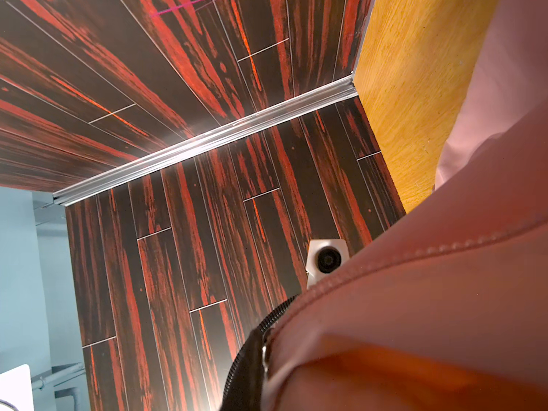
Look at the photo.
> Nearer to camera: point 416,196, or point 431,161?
point 431,161
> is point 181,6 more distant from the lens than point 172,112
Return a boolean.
false
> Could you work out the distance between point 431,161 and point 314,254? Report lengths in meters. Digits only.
0.321
